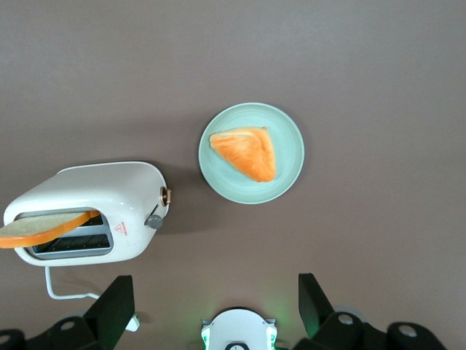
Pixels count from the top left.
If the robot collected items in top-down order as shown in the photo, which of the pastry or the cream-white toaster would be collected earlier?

the pastry

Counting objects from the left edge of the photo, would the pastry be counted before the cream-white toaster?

no

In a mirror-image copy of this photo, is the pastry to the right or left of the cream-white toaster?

left

